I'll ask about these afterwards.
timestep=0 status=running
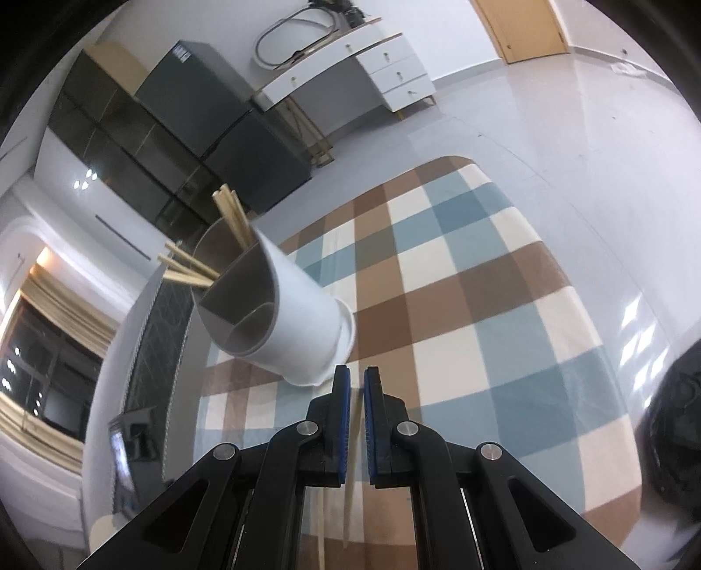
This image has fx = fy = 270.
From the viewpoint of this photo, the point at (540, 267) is 217 mm away.
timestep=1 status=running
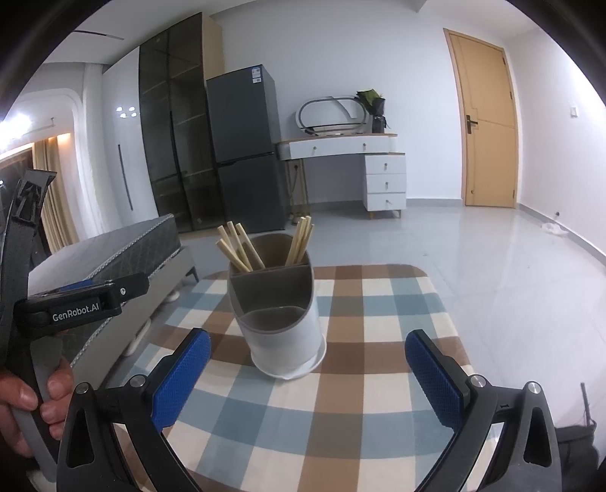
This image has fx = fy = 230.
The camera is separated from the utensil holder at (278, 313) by 273 mm.
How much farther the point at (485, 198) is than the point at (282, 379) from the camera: 1767 mm.
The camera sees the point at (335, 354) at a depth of 333 mm.
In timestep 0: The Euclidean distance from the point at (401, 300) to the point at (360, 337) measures 61 mm.
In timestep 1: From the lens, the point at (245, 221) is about 1872 mm away.
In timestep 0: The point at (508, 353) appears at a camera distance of 200 mm.
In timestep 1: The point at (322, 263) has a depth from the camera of 1333 mm.
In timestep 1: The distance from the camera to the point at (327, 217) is 2074 mm.
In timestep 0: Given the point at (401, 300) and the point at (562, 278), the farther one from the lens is the point at (401, 300).
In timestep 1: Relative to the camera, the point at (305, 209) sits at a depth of 2220 mm.
